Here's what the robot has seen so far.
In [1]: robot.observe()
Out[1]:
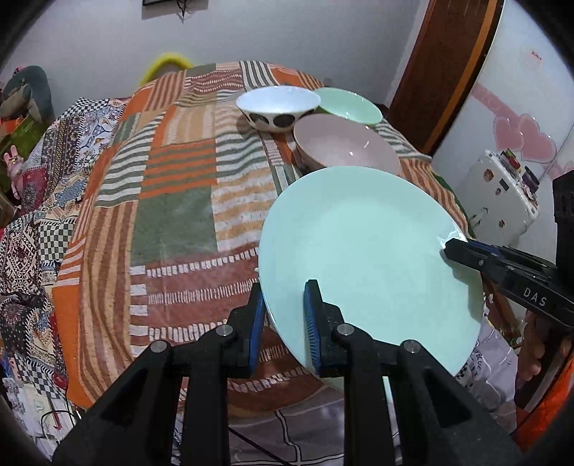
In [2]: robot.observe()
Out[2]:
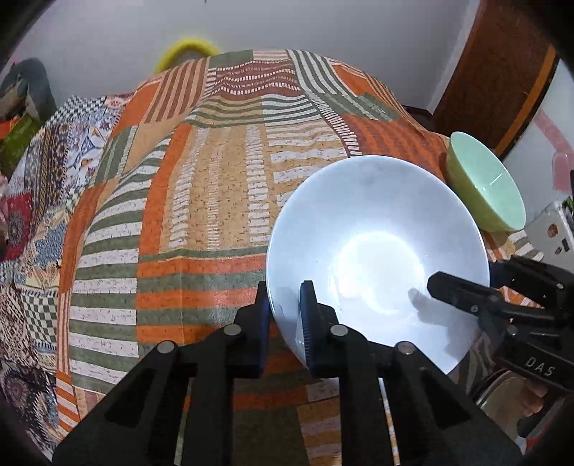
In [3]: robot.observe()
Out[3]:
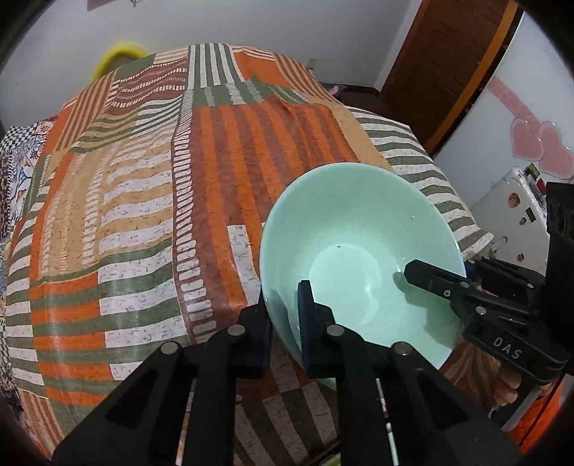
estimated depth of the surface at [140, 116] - 24 cm
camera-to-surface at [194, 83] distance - 31 cm
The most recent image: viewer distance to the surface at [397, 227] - 16 cm
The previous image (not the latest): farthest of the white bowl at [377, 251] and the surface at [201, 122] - the surface at [201, 122]
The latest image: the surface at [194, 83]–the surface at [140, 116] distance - 13 cm
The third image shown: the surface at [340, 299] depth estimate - 14 cm
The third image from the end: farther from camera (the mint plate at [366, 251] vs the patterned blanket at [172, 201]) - the patterned blanket
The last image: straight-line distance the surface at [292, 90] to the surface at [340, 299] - 37 cm
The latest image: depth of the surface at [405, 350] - 6 cm
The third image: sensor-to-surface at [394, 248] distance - 16 cm
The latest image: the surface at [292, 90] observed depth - 35 cm
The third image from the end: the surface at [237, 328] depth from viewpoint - 8 cm
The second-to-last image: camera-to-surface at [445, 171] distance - 20 cm
